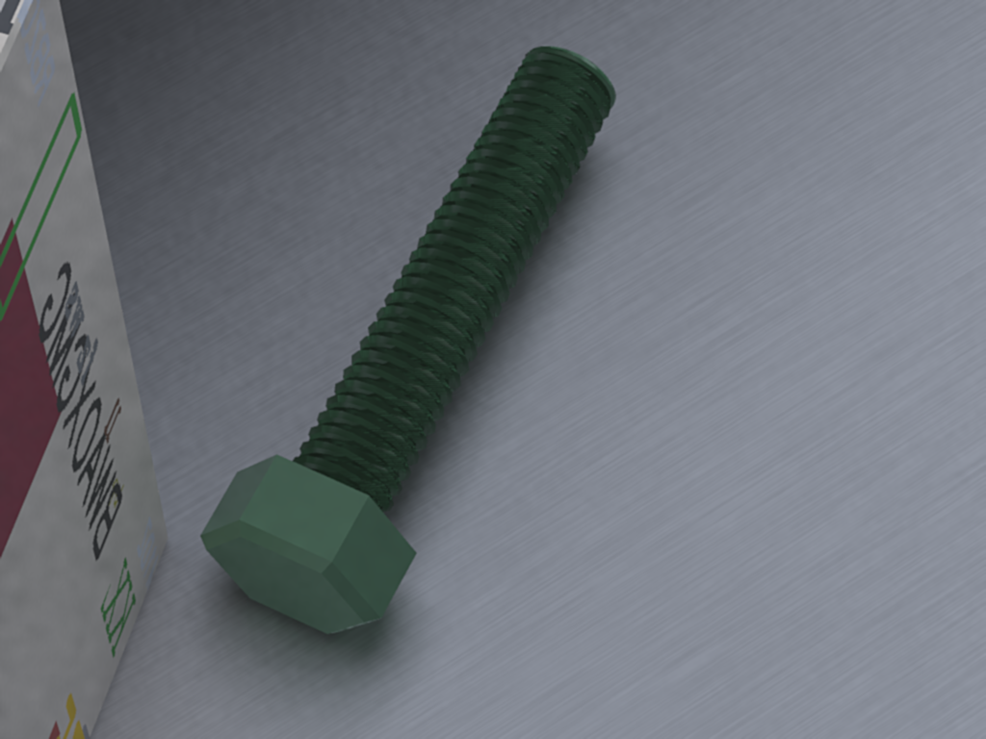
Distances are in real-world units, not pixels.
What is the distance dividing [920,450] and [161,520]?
14.0 centimetres

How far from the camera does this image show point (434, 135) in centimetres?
65.4

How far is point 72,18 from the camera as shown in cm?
66.6

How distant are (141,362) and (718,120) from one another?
0.122 metres

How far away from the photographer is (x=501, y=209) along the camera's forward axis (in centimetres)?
62.0

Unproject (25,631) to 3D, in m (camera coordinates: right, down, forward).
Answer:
(-0.074, 0.041, 0.532)

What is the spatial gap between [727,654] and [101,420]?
13.0 centimetres

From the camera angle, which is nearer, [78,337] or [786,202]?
[78,337]

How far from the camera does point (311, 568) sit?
0.581m

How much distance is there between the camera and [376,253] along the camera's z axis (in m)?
0.642

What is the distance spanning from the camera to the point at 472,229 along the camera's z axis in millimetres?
617

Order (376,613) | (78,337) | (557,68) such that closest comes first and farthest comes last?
1. (78,337)
2. (376,613)
3. (557,68)

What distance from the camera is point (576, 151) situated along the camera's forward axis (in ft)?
2.080

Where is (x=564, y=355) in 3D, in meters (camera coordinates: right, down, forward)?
(0.013, -0.003, 0.632)

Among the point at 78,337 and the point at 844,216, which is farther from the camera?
the point at 844,216

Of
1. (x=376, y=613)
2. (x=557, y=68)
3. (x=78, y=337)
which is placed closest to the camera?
(x=78, y=337)

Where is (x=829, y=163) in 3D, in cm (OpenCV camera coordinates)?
(6.5, -4.0, 65.1)

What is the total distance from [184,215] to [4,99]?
0.202 m

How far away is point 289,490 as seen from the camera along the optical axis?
0.585 m

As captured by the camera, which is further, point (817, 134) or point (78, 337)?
point (817, 134)

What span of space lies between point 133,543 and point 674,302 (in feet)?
0.384

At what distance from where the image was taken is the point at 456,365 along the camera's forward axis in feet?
2.012

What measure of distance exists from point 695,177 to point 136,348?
4.42 inches
